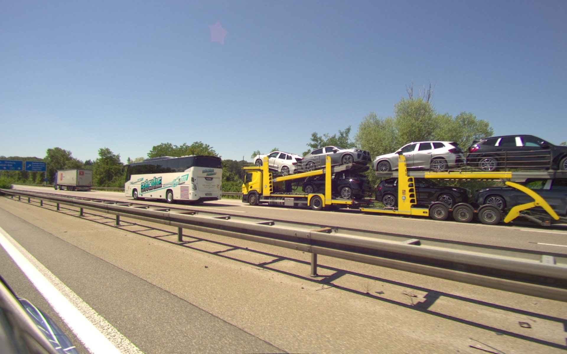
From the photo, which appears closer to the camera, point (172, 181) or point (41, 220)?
point (41, 220)

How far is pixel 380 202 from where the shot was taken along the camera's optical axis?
15.6 meters

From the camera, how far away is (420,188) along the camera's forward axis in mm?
14617

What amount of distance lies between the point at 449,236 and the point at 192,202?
15.7 meters

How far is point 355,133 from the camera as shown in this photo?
31930 millimetres

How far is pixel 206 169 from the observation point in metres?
18.8

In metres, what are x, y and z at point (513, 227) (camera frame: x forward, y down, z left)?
(11.65, 1.98, -9.27)

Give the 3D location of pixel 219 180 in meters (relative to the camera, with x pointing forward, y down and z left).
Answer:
(18.56, 0.25, 3.73)

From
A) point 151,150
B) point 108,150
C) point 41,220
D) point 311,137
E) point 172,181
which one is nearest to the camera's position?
point 41,220

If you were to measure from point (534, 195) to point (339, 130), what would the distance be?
18.7 metres

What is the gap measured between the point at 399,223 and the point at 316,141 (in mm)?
19003

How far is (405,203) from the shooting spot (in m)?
17.0

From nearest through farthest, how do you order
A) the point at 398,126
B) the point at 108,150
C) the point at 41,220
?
the point at 41,220 < the point at 398,126 < the point at 108,150

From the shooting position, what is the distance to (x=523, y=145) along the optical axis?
12300 mm

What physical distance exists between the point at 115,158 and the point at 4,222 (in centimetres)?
6926

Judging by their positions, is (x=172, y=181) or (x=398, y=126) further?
(x=398, y=126)

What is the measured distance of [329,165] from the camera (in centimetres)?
1814

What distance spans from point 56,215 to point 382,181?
15.8 m

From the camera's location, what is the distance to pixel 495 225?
12.1 m

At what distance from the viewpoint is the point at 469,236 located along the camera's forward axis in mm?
8680

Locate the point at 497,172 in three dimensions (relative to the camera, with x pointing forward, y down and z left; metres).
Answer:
(12.35, -0.16, -9.15)

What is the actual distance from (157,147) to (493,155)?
195 feet

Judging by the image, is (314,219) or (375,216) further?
(375,216)
